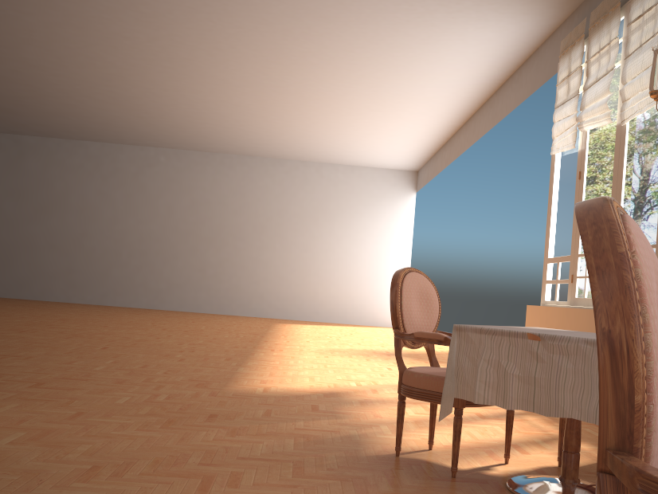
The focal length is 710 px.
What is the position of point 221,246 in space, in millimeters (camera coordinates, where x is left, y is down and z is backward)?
(2682, -4, -17673)

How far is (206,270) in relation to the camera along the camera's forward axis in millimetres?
17622

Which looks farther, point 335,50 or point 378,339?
point 378,339

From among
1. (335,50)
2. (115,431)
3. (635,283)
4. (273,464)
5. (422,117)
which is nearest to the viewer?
(635,283)

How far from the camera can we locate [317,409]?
4589 millimetres

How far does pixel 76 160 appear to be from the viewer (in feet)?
58.0

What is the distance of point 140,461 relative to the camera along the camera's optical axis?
295 centimetres

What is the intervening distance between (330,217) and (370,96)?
6.48 meters

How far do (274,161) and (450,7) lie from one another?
10.4 meters

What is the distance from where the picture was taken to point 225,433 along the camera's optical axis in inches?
143

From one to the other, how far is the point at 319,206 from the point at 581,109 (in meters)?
11.4

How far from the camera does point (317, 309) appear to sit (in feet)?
57.9

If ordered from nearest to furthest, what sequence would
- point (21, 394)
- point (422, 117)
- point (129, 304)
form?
1. point (21, 394)
2. point (422, 117)
3. point (129, 304)

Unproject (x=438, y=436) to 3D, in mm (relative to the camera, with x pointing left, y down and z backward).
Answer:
(-625, 1080, -3973)

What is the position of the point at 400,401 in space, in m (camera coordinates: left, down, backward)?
(-0.35, 0.75, -3.39)

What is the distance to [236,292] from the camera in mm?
17614

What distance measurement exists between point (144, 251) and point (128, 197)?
137 cm

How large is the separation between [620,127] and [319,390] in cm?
337

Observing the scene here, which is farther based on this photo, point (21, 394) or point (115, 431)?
point (21, 394)

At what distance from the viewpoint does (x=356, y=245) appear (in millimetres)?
17798

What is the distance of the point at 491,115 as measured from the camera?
10903 millimetres

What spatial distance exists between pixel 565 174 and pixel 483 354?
16.1 feet

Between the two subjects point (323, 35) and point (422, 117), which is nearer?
point (323, 35)
